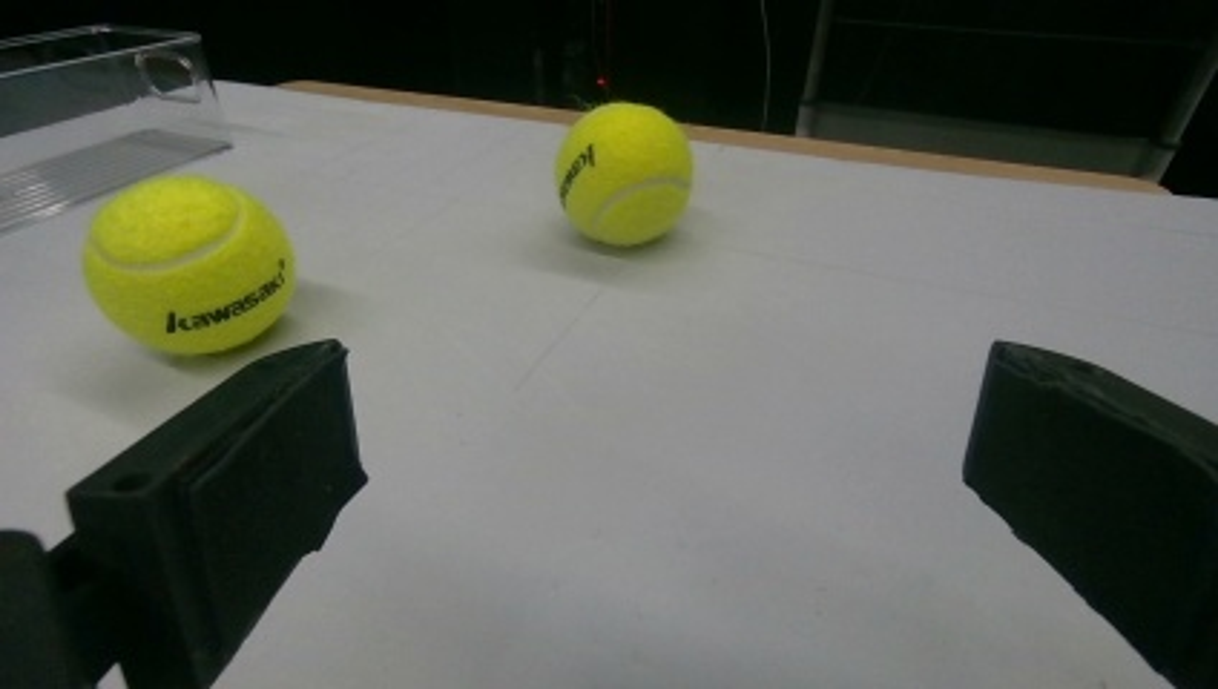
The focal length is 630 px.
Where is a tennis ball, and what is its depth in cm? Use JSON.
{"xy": [188, 262], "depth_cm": 20.7}
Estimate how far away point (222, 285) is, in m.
0.213
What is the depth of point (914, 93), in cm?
132.4
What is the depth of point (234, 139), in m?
0.450
